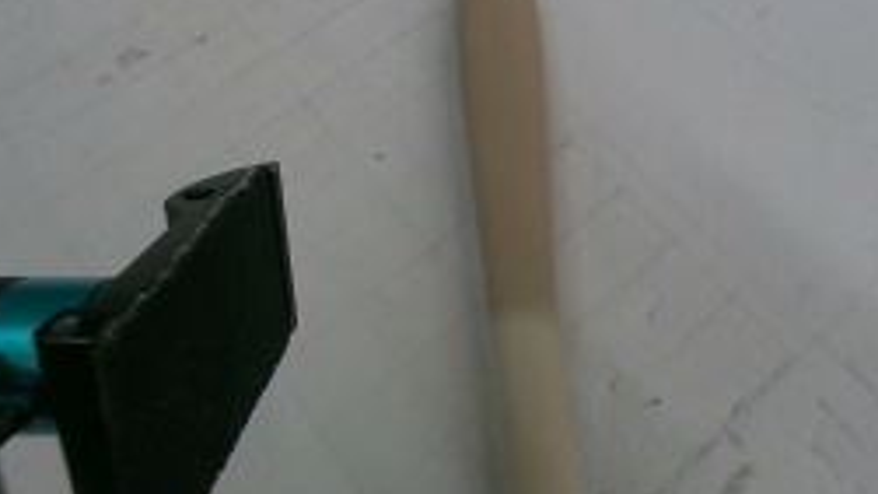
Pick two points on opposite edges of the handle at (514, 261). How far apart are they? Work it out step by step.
True size ≈ 1.6 cm
Edges: (483, 264), (553, 259)
Size in pixels = √((553 − 483)² + (264 − 259)²) = 70 px
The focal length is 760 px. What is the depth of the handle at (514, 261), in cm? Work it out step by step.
Depth = focal length × true size ÷ size in pixels = 760 × 1.6 ÷ 70 = 17.4 cm
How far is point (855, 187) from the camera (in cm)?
19.4
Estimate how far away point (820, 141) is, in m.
0.200
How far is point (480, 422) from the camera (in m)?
0.167
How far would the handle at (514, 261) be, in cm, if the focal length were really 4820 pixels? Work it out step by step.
Depth = focal length × true size ÷ size in pixels = 4820 × 1.6 ÷ 70 = 110.2 cm
